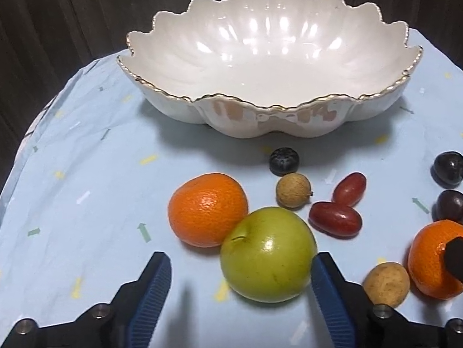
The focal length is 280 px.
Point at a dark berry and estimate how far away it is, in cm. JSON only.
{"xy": [284, 159], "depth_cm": 19.2}
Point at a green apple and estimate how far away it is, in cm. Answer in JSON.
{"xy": [267, 255], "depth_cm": 11.9}
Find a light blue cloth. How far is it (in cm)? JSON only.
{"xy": [98, 171], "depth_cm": 21.6}
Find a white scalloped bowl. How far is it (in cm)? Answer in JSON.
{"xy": [249, 65], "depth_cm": 29.5}
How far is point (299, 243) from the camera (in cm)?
12.4
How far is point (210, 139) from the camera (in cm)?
22.7
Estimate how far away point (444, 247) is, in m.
0.114
